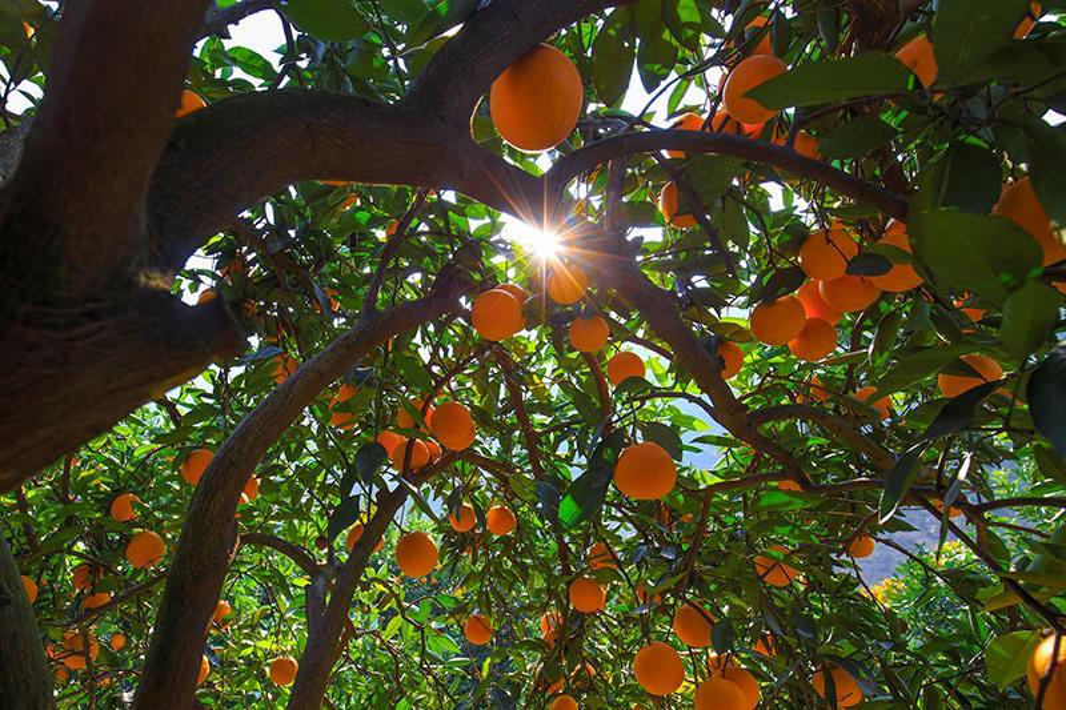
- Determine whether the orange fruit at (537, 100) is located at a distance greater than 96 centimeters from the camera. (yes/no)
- no
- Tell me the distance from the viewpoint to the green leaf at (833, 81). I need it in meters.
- 0.549 meters
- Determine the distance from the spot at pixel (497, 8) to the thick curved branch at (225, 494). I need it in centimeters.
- 60.9 centimeters
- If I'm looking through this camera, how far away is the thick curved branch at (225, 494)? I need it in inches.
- 37.5 inches
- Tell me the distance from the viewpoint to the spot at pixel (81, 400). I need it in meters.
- 0.440 meters
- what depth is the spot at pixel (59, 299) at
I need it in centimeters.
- 42.7 centimeters
